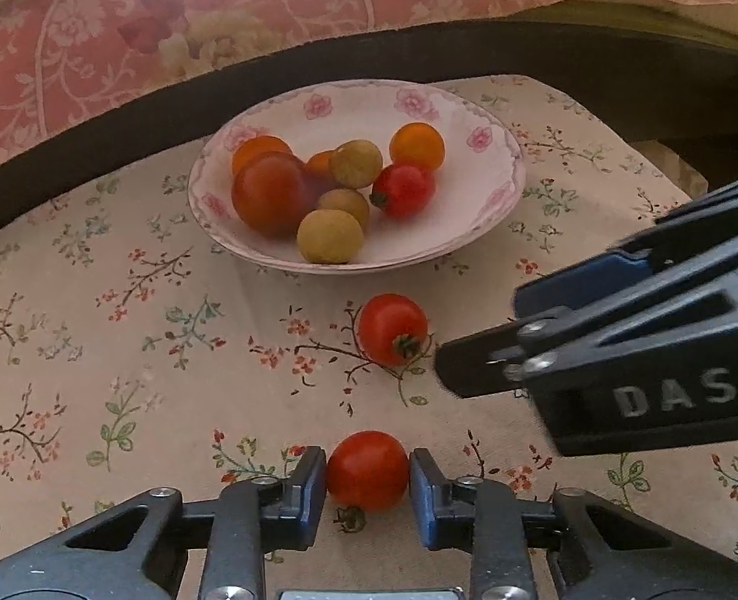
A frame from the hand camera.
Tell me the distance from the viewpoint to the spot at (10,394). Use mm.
194 millimetres
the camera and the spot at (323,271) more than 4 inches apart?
yes
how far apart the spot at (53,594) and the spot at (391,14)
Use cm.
37.2 centimetres
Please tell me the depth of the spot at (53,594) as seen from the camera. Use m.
0.046 metres
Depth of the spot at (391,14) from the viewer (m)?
0.308 metres
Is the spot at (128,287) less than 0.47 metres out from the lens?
yes
